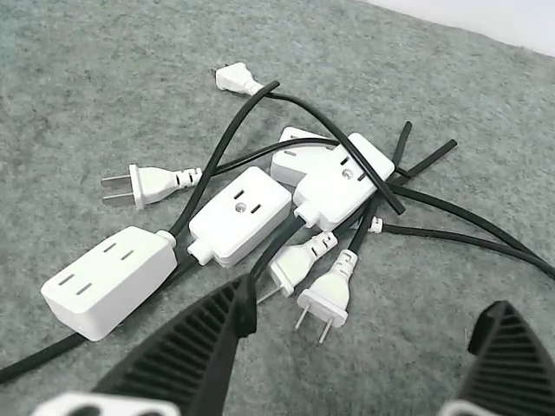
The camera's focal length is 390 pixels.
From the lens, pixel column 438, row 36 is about 37.3 cm away.
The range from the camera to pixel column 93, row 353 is 17.0 cm.
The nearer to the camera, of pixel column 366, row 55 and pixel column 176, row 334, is pixel column 176, row 334.
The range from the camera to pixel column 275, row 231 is 21.9 cm.
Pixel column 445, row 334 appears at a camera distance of 20.1 cm.
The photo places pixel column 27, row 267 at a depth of 18.6 cm.
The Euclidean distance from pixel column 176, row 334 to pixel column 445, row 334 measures 15.5 cm.
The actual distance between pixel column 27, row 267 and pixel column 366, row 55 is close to 29.2 cm.
